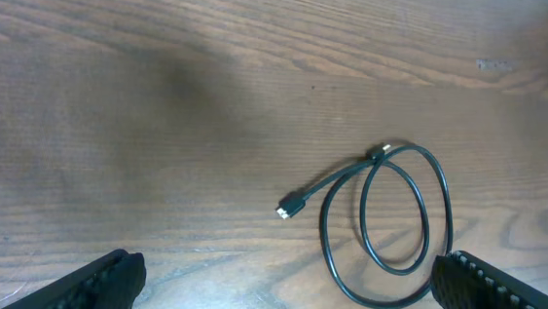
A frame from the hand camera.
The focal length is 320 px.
The plug at (292, 204) lies ahead of the gripper tips, along the gripper axis, by 17.5 centimeters.
